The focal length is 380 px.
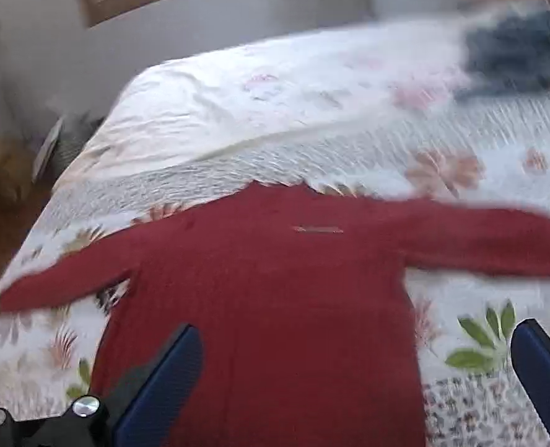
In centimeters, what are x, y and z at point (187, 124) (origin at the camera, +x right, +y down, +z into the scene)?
(-28.0, -30.3, 114.6)

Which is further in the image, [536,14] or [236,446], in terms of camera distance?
[536,14]

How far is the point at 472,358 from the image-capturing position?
1.342 feet

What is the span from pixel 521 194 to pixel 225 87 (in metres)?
1.036

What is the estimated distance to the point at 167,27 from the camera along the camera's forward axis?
6.606 ft

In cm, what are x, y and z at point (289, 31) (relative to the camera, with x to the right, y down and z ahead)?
(4.2, -110.2, 200.8)

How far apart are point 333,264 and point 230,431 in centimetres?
28.9

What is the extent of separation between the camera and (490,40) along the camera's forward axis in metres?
0.952

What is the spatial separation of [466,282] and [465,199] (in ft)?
0.580

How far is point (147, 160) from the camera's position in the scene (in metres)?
1.036

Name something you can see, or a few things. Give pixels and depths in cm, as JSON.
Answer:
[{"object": "sweater", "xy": [272, 326], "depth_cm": 51.9}]

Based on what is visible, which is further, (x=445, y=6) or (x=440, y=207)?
(x=445, y=6)

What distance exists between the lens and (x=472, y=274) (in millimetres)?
494

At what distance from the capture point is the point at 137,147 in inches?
43.96

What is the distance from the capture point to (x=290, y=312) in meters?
0.529

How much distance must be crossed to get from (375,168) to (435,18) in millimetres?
1081

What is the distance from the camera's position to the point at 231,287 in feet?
1.936
